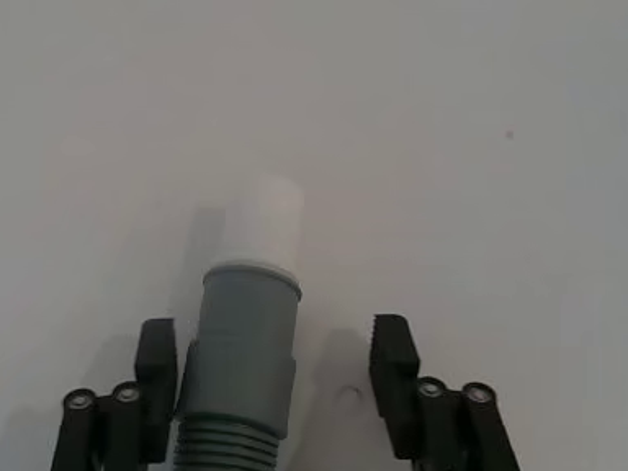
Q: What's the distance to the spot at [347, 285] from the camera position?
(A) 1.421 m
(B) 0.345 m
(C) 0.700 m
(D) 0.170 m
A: (D) 0.170 m
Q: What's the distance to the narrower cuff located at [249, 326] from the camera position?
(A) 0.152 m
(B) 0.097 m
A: (A) 0.152 m
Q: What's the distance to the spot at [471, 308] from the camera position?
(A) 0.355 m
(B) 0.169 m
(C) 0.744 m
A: (B) 0.169 m
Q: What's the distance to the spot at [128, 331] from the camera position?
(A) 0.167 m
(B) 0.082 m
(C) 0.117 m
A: (A) 0.167 m
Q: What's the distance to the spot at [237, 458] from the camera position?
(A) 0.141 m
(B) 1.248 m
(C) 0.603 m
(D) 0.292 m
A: (A) 0.141 m
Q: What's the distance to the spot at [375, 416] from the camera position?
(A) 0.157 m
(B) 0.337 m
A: (A) 0.157 m
